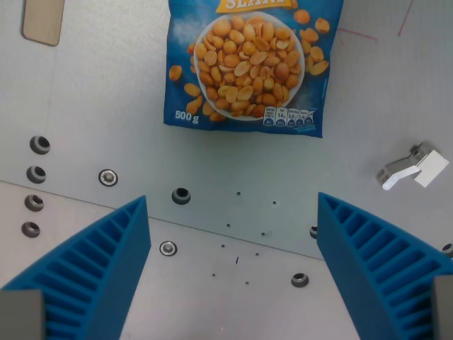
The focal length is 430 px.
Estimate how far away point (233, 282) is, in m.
0.47
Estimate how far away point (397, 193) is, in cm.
42.1
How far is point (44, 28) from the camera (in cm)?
35.6
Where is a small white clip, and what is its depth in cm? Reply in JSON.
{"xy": [414, 168], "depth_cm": 39.2}
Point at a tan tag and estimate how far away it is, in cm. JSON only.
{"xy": [44, 21], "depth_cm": 35.4}
